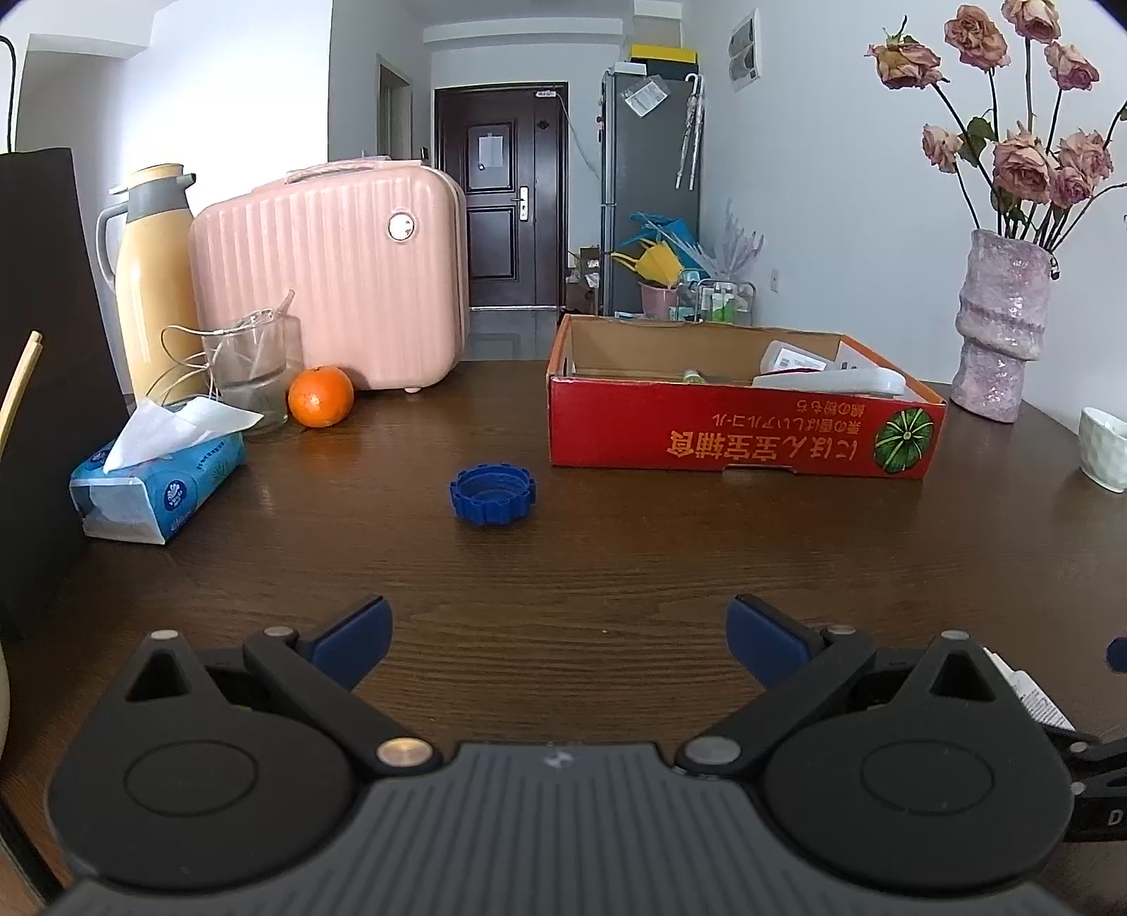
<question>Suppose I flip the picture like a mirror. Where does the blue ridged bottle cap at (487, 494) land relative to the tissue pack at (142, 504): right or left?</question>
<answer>left</answer>
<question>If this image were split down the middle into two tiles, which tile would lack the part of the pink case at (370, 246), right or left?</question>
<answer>right</answer>
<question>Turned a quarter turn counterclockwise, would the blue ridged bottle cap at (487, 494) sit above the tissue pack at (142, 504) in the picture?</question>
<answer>yes</answer>
